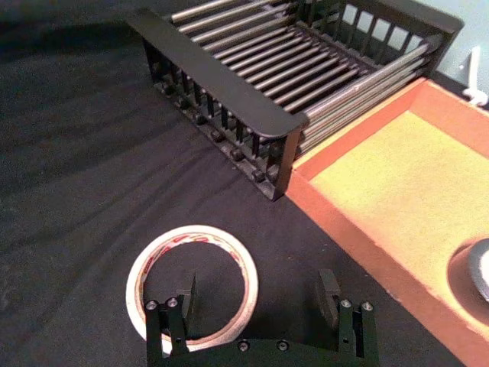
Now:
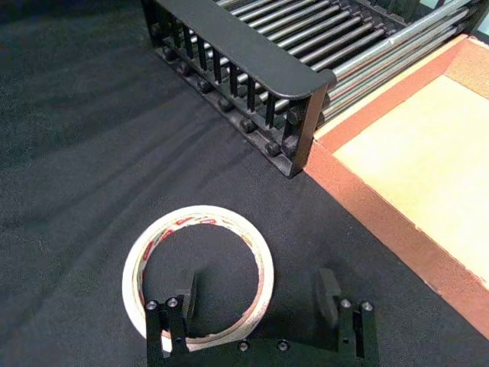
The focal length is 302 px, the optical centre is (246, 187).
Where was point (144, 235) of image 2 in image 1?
[145, 252]
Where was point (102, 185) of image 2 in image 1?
[107, 206]
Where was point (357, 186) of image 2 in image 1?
[329, 209]
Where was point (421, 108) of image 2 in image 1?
[388, 139]
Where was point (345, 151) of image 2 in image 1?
[320, 178]
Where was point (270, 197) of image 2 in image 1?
[256, 218]
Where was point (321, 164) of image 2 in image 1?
[299, 189]
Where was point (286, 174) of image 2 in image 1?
[270, 198]
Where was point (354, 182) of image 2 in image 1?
[326, 205]
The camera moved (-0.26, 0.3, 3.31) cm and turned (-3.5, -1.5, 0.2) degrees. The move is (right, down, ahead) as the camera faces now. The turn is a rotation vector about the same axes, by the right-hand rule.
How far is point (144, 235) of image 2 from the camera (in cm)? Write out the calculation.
Match in image 1: (145, 252)
Lens distortion: small
With the camera's turn undone = (145, 252) rotated by (3.5, 1.5, -0.2) degrees = (155, 233)
Parallax in x = 155 − 144 = 11 px
Pixels from centre = 155 − 246 = -91 px
Depth = (focal length × move right − pixels from centre × move ahead) / parallax = (302 × (-0.26) − (-91) × 3.31) / 11 = (-78.52 − (-301.21)) / 11 = 222.69 / 11 = 20.2 cm
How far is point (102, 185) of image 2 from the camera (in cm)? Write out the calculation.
Match in image 1: (107, 206)
Lens distortion: small
With the camera's turn undone = (107, 206) rotated by (3.5, 1.5, -0.2) degrees = (117, 188)
Parallax in x = 117 − 102 = 15 px
Pixels from centre = 117 − 246 = -129 px
Depth = (focal length × move right − pixels from centre × move ahead) / parallax = (302 × (-0.26) − (-129) × 3.31) / 15 = (-78.52 − (-426.99)) / 15 = 348.47 / 15 = 23.2 cm
